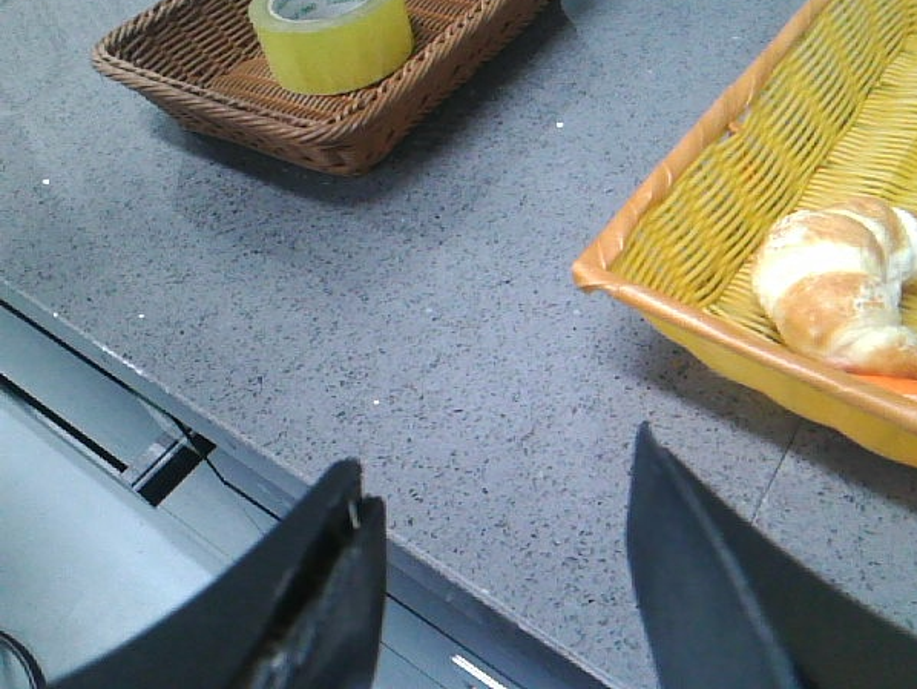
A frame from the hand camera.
The remaining forward travel before the fingers are even with the yellow basket at column 861, row 102 is 38 centimeters.
To grasp the yellow basket at column 861, row 102, the jaws have to slide right.
In the gripper's camera frame, the direction toward the yellow basket at column 861, row 102 is up.
